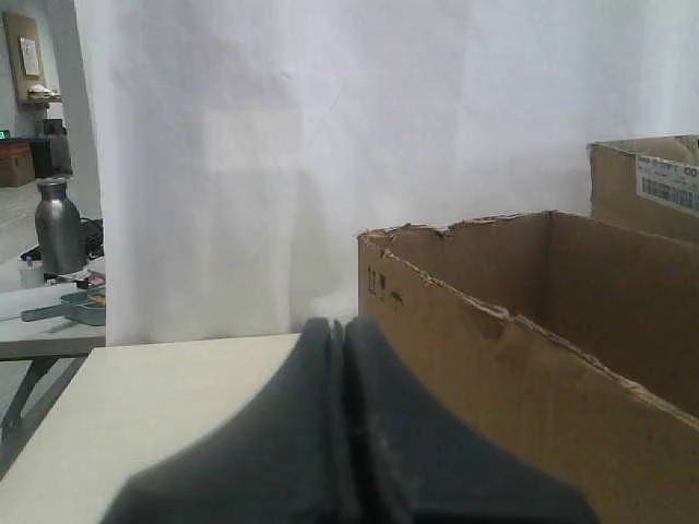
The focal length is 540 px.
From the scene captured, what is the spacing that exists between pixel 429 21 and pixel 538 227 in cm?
26.5

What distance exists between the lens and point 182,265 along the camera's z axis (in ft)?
2.14

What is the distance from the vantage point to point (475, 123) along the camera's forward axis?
63.5 centimetres

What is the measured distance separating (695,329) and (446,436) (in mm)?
401

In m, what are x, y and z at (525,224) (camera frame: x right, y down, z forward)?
(0.163, -0.012, 0.493)

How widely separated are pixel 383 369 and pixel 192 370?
1.882 feet

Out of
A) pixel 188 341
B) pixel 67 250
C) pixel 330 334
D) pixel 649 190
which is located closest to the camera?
pixel 330 334

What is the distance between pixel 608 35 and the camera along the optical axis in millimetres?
623

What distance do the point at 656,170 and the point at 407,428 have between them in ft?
1.62

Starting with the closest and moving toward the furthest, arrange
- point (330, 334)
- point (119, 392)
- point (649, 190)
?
point (330, 334) < point (649, 190) < point (119, 392)

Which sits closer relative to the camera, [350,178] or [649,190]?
[649,190]

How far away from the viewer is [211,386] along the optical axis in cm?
58.2

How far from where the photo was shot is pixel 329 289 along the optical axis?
68.1 centimetres

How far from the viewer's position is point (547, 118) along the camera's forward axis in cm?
64.4

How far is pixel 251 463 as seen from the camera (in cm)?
6.0

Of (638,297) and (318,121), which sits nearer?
(638,297)

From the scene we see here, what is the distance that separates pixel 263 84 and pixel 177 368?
0.34 m

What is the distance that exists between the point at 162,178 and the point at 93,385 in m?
0.24

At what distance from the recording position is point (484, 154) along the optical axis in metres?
0.65

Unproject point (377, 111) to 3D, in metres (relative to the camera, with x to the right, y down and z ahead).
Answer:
(0.035, -0.145, 0.620)

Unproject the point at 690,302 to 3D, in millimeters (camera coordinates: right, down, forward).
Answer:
(248, 47, 393)

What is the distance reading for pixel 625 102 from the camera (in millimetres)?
648
